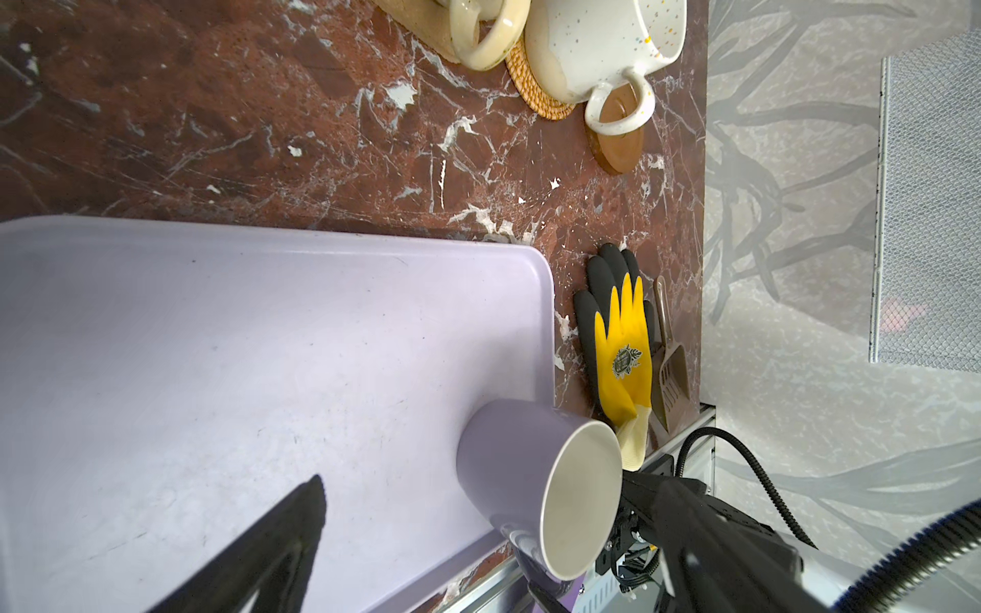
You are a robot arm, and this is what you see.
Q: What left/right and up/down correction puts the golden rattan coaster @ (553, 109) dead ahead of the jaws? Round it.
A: right 0.06 meters; up 0.10 meters
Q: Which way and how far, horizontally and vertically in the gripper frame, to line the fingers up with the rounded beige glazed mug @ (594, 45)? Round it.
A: right 0.08 meters; up 0.13 meters
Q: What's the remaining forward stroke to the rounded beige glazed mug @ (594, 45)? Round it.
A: 0.23 meters
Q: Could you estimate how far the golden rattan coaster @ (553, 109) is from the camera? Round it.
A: 0.31 meters
